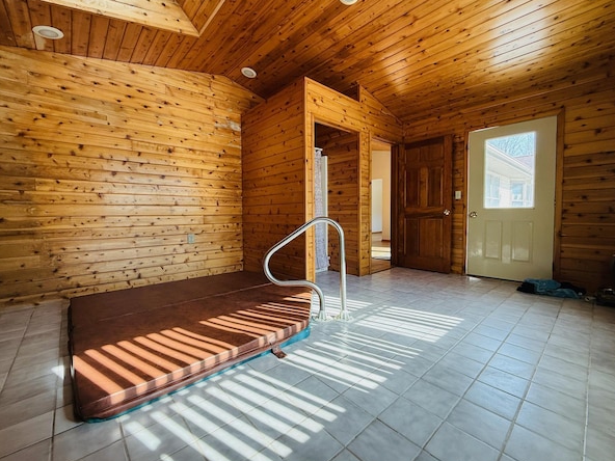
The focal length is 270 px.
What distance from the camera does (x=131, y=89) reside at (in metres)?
3.46

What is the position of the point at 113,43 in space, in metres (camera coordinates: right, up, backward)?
(-2.13, 2.07, -3.04)

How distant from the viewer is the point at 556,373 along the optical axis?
166 centimetres

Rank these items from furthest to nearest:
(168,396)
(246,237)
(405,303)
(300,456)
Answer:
(246,237) > (405,303) > (168,396) > (300,456)

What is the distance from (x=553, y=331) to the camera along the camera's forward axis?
2.20 metres

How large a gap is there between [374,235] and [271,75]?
274 inches

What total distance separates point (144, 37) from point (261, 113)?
60.7 inches

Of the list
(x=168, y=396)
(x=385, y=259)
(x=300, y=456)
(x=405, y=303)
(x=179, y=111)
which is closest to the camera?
(x=300, y=456)

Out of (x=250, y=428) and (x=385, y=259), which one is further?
(x=385, y=259)

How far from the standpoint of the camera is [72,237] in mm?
3203

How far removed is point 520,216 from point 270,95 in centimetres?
413

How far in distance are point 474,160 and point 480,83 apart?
104cm

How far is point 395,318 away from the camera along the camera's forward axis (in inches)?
100

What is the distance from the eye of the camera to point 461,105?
4.02 m

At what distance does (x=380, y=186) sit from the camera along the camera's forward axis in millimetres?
9713

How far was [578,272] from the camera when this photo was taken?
324 cm

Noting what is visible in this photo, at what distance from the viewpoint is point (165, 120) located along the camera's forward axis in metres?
3.73

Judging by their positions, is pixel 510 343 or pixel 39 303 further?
pixel 39 303

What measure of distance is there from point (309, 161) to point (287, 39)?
4.68 feet

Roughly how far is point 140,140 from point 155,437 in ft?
11.2

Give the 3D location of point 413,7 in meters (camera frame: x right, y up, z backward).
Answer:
(1.07, 2.24, -2.67)

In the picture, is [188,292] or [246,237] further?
[246,237]

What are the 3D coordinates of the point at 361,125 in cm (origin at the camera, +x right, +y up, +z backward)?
(81, 160, -408)
